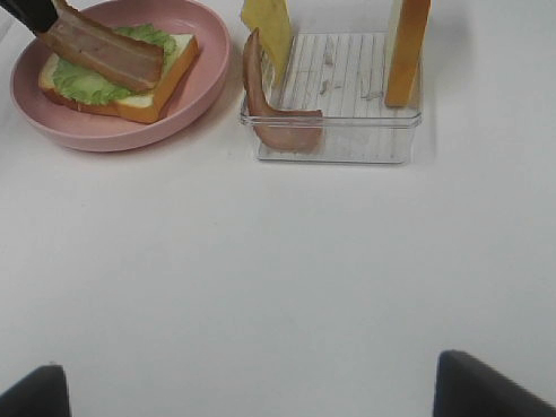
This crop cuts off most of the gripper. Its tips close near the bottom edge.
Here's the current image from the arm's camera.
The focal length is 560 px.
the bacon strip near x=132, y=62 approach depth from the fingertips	43 cm
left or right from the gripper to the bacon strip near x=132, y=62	left
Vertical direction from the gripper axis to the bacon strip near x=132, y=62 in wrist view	up
